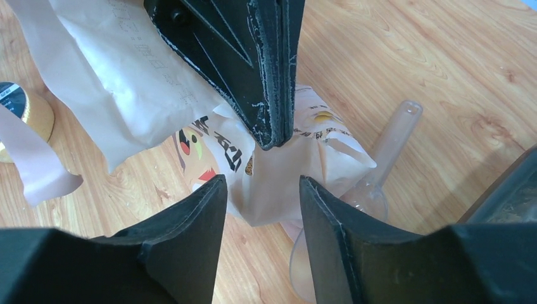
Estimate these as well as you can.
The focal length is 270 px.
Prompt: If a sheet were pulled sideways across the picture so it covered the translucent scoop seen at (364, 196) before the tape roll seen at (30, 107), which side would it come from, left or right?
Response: Right.

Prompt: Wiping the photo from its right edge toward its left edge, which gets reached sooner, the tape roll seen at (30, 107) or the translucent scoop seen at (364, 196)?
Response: The translucent scoop.

